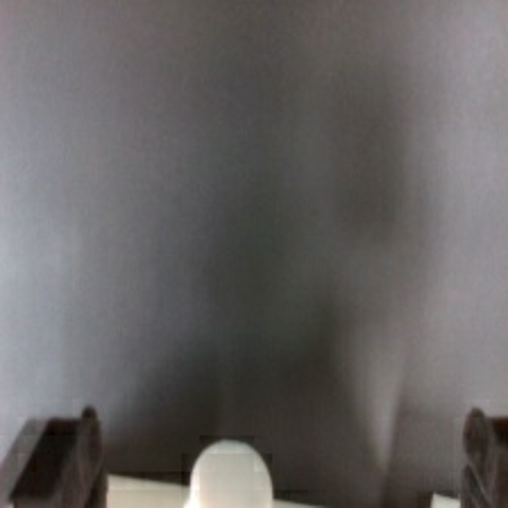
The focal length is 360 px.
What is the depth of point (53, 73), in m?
0.099
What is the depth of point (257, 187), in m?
0.105
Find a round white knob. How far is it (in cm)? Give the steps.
Position in the image: (227, 472)
Edge pixels: (193, 473), (268, 473)
Size in pixels = 268 - 193 = 75 px
Physical size: about 1.9 cm
Distance = focal length * physical size / size in pixels = 360 * 1.9 / 75 = 9.1 cm
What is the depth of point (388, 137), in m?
0.103
